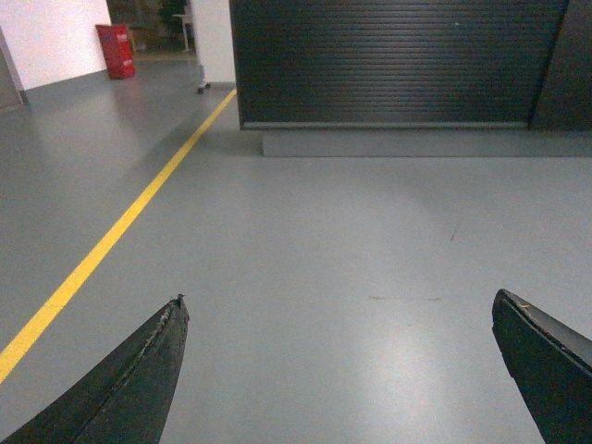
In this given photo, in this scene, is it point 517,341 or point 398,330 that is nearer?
point 517,341

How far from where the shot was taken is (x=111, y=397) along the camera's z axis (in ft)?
0.22

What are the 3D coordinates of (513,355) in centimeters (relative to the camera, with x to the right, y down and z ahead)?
(5.0, 3.0, 8.9)

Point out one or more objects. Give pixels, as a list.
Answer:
- checkout (398, 60)

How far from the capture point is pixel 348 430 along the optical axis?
666mm

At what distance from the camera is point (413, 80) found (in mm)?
1630

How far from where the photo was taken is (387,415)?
0.69m

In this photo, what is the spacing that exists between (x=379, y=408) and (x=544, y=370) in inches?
27.43

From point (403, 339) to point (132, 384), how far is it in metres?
0.83

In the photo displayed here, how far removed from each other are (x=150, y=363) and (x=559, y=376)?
85 mm

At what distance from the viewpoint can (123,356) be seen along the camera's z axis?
0.08 metres

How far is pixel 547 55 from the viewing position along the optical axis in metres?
1.55

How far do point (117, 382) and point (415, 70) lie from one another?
1.78 metres

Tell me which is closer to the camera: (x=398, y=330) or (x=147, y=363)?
(x=147, y=363)

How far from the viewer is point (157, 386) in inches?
3.26

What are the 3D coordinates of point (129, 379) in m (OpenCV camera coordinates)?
(-0.034, 0.029, 0.072)

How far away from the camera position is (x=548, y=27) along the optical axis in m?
1.50

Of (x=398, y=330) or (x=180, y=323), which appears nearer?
(x=180, y=323)
